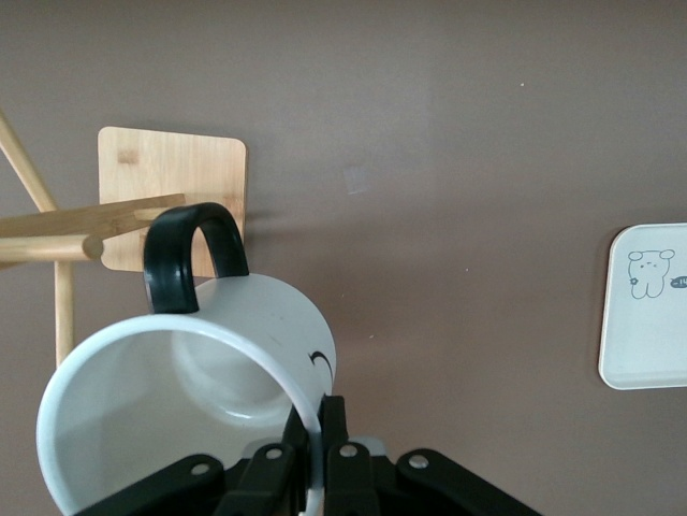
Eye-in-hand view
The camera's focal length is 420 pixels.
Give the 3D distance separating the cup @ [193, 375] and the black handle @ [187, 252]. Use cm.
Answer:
10.3 cm.
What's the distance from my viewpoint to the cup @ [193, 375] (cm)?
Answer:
21.1 cm.
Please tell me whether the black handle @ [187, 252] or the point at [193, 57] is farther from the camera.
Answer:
The point at [193, 57].
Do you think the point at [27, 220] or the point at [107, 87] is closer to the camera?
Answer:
The point at [27, 220].
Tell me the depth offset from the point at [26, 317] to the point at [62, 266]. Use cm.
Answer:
-23.2 cm.
